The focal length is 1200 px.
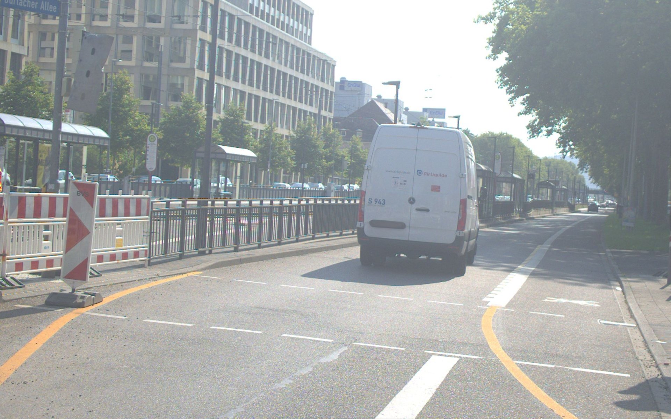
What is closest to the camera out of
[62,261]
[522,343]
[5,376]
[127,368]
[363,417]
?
[363,417]

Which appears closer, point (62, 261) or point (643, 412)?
point (643, 412)

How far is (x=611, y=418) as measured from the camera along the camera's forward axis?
865 cm

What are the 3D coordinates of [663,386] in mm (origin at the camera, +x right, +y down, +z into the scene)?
(2857, 1557, 10355)

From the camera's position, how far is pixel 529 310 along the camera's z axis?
15.8 meters

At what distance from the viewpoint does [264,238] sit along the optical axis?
22677mm

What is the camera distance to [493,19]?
48381 mm

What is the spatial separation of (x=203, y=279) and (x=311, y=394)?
7.91 meters

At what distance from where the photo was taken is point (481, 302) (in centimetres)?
1702

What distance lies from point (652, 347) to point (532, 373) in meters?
3.42

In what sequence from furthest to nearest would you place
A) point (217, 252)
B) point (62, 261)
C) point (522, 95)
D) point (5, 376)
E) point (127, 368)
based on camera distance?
point (522, 95) > point (217, 252) > point (62, 261) > point (127, 368) > point (5, 376)

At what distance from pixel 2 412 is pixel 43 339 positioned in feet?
9.30

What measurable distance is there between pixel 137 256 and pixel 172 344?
641 centimetres

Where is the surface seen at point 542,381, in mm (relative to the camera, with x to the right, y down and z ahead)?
(1734, 1448, 9907)

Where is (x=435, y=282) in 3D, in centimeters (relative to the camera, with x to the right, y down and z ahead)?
(168, 125, 1956)

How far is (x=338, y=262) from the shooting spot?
21.9 m

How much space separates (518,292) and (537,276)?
154 inches

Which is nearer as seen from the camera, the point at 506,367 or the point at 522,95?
the point at 506,367

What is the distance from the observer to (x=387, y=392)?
8918mm

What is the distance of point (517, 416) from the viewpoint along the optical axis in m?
8.37

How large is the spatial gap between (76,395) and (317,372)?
2.24m

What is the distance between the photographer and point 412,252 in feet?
72.1

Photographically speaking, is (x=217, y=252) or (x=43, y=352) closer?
(x=43, y=352)
